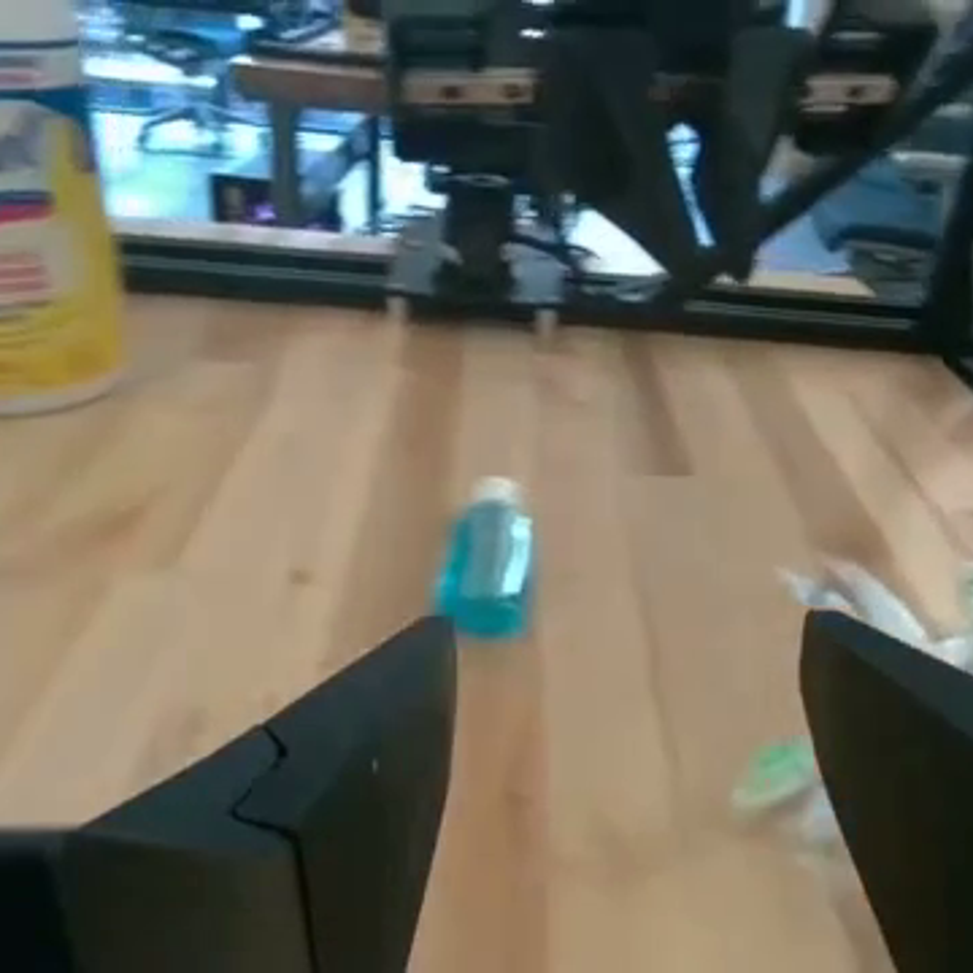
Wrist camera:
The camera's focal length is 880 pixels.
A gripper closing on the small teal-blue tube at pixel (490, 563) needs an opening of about 3.7 centimetres.
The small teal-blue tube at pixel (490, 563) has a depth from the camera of 36.2 centimetres.
